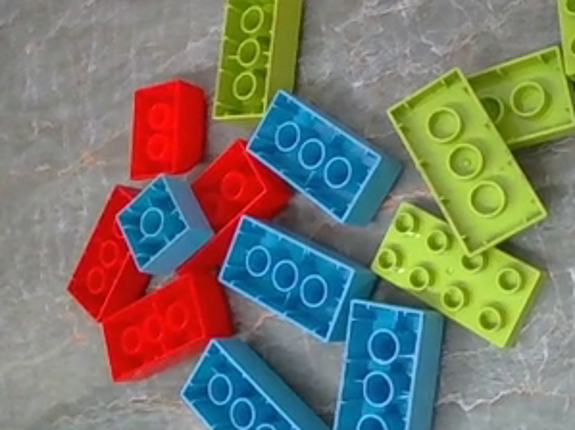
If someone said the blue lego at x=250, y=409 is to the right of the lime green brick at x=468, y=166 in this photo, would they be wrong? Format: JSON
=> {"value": "yes"}
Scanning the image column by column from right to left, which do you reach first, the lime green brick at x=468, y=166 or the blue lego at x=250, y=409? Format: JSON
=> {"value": "the lime green brick"}
